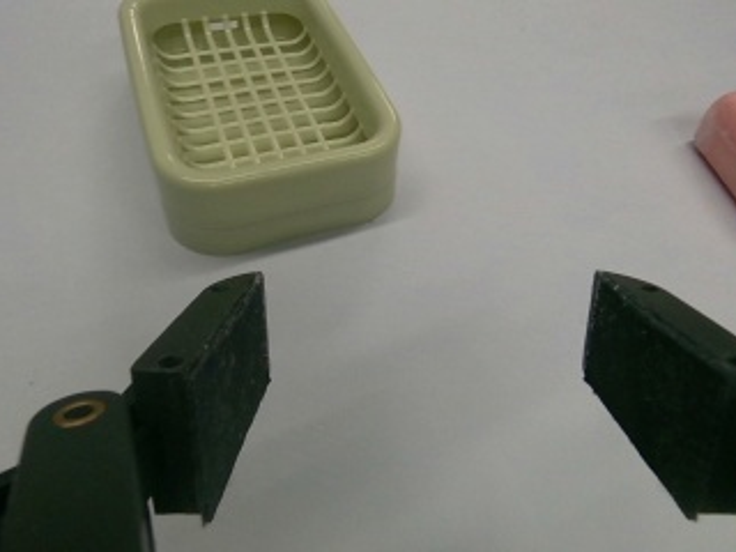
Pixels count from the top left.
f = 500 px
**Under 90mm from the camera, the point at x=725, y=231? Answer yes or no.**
no

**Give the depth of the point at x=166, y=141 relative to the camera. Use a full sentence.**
Relative to the camera, the point at x=166, y=141 sits at a depth of 160mm.

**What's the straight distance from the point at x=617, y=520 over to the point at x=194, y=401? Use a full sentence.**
The distance separating the point at x=617, y=520 and the point at x=194, y=401 is roughly 126mm.

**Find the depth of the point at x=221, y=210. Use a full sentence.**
Measured from the camera, the point at x=221, y=210 is 161mm away.

